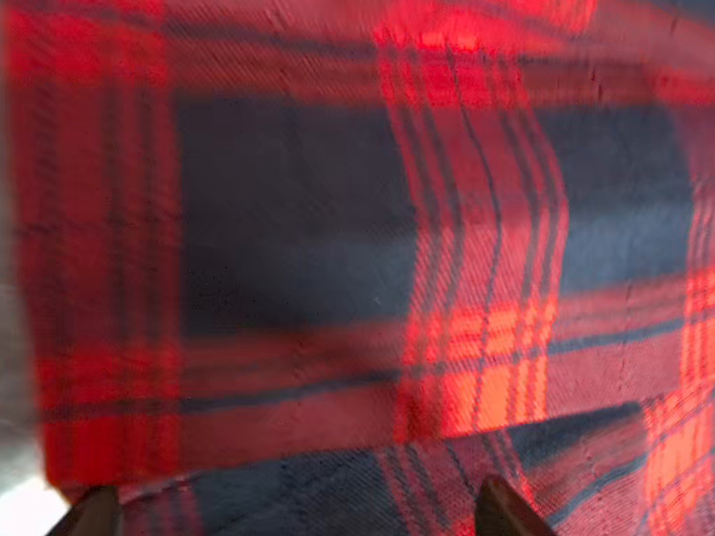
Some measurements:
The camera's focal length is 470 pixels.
What's the depth to the cloth @ (477, 111)?
around 12.7 cm
Checking alignment with the cloth @ (477, 111): does the arm go left or right?
right
